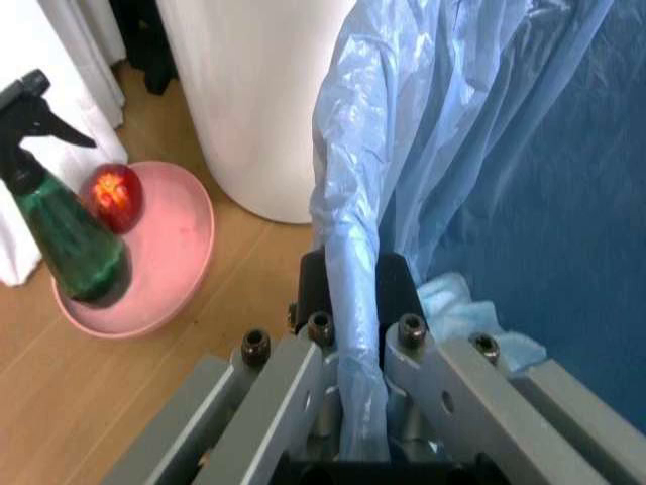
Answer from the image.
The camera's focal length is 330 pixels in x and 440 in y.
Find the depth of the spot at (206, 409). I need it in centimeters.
7.4 cm
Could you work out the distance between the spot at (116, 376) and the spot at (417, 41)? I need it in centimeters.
44.1 cm
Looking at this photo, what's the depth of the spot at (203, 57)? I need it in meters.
0.352 m
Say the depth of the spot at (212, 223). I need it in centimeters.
46.9 cm
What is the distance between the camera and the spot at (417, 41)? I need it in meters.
0.133 m
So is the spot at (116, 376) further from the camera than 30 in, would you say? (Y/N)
N
